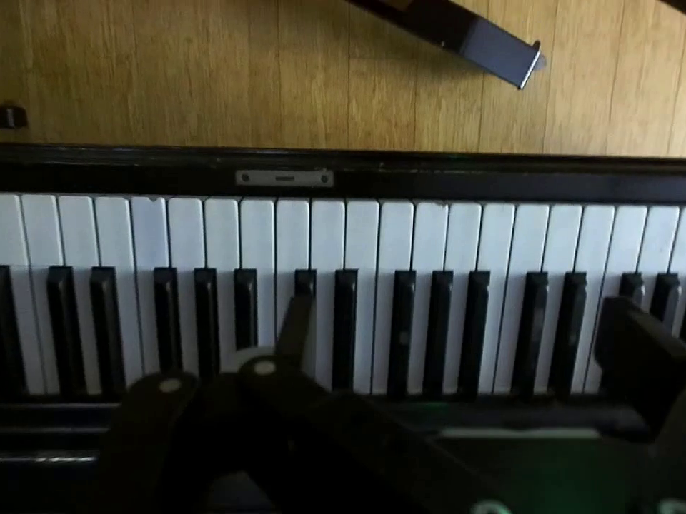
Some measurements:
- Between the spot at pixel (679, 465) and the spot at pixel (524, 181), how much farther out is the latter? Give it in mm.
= 289
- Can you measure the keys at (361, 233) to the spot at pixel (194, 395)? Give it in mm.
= 260
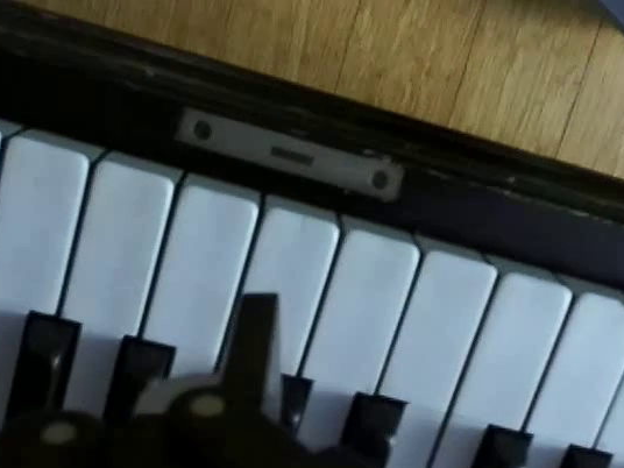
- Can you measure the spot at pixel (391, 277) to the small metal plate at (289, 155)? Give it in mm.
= 48
